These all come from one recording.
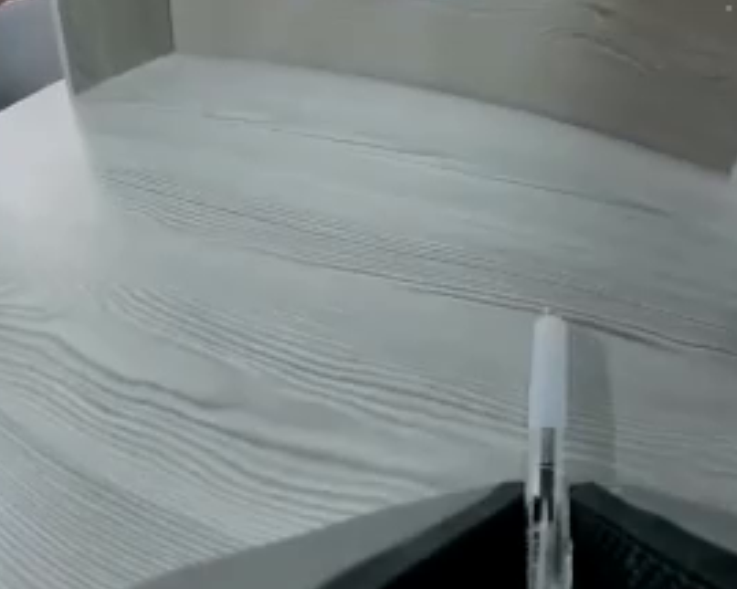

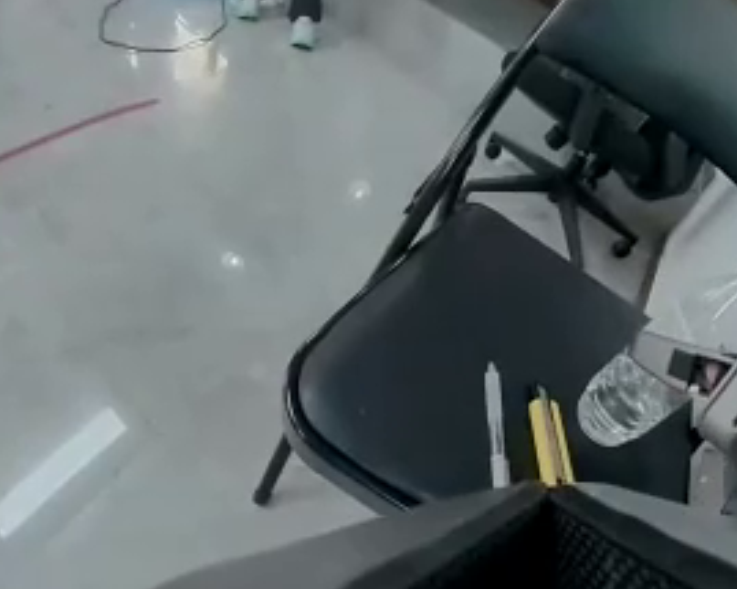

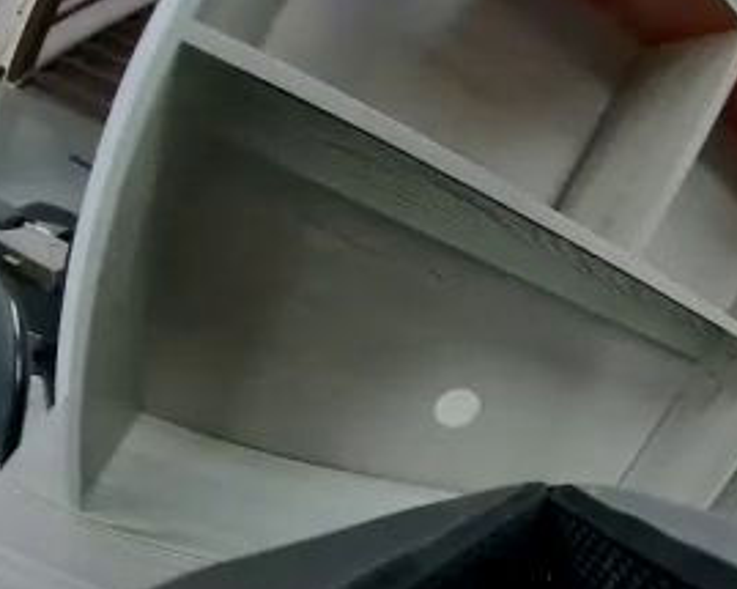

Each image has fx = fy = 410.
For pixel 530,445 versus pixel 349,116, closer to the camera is pixel 349,116.
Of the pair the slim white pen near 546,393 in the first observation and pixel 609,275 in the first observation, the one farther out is pixel 609,275 in the first observation.
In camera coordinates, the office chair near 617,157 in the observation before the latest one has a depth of 838 mm.
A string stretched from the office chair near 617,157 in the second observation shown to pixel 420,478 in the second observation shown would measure 907 mm.
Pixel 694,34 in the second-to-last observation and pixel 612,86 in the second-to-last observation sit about 108 mm from each other.
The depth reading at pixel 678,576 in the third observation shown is 49 mm.
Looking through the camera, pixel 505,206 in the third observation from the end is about 225 mm away.
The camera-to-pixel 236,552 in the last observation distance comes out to 329 mm.
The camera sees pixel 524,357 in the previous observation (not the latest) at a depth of 381 mm.
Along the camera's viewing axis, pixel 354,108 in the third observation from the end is 326 mm out.
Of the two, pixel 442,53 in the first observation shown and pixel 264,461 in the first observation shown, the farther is pixel 442,53 in the first observation shown.
